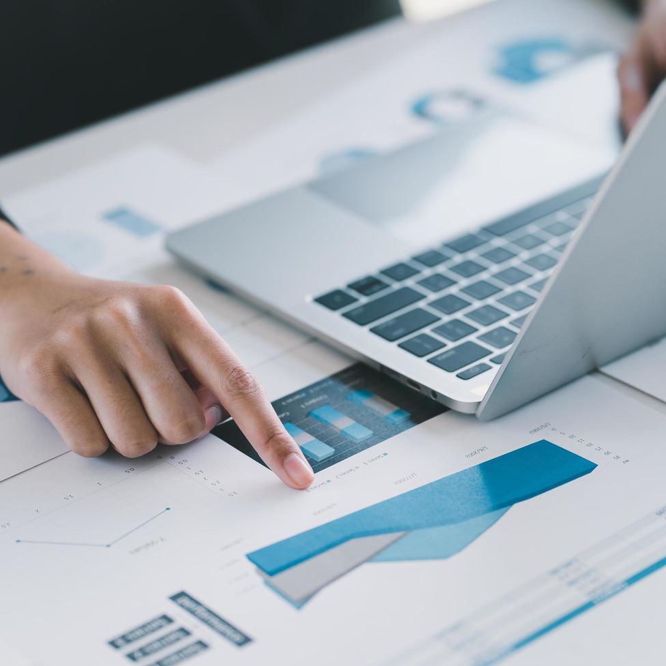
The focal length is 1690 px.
The picture puts the keyboard key at x=383, y=305 at a depth of 66.9 cm.
